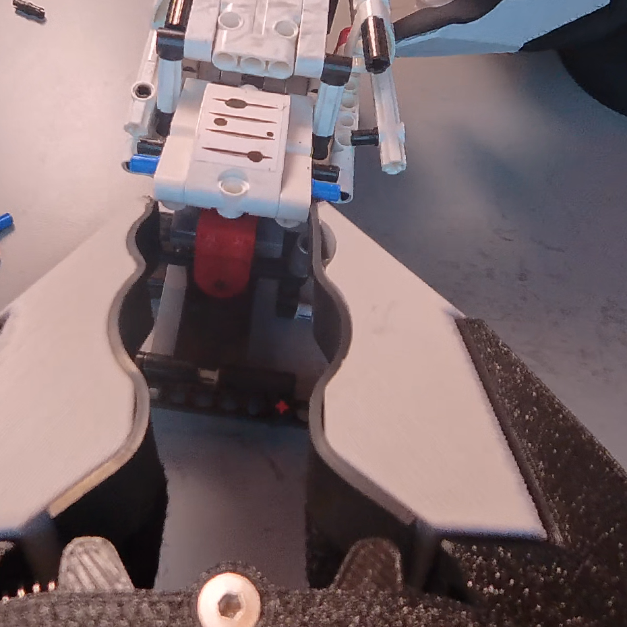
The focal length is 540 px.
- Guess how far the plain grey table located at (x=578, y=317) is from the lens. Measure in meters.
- 0.232 meters or so.
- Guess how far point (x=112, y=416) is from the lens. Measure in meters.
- 0.075 meters or so.
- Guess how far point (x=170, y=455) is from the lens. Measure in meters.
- 0.175 meters or so.
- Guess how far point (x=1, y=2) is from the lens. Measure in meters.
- 0.244 meters or so.
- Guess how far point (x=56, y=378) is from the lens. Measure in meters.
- 0.079 meters or so.
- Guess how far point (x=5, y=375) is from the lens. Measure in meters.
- 0.079 meters or so.
